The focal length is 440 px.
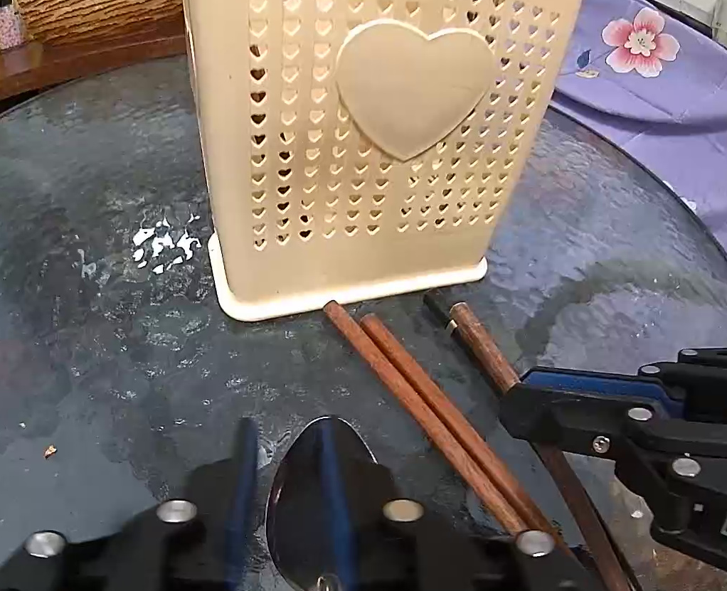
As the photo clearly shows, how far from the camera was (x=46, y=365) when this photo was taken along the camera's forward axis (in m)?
0.146

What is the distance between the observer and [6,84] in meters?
0.467

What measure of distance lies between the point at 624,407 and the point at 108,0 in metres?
0.793

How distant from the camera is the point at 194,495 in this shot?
81mm

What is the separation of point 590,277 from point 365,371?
0.162 metres

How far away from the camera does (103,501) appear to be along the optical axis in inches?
4.52

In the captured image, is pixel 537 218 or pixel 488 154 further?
pixel 537 218

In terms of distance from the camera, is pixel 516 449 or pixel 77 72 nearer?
pixel 516 449

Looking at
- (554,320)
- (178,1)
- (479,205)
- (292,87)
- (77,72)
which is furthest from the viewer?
(178,1)

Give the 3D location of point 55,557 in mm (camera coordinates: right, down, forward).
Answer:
(-51, 46, 51)

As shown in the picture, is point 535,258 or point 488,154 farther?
point 535,258

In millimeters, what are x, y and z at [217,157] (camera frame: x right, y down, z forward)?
(-44, -43, 125)

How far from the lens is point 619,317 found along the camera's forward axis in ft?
0.732

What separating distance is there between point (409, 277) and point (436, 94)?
9.0 centimetres

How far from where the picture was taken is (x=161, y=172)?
10.19 inches

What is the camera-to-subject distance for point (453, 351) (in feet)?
0.606

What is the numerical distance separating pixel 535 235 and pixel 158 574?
267 mm

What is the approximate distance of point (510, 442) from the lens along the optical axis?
15.8 centimetres

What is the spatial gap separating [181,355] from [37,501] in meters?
0.083

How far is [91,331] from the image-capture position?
163 millimetres

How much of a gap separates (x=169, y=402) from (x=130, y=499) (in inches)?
1.60

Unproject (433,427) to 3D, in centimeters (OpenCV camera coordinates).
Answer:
(2.6, 4.6, 15.0)

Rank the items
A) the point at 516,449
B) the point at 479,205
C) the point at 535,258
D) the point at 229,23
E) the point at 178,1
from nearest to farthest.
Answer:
the point at 229,23
the point at 516,449
the point at 479,205
the point at 535,258
the point at 178,1
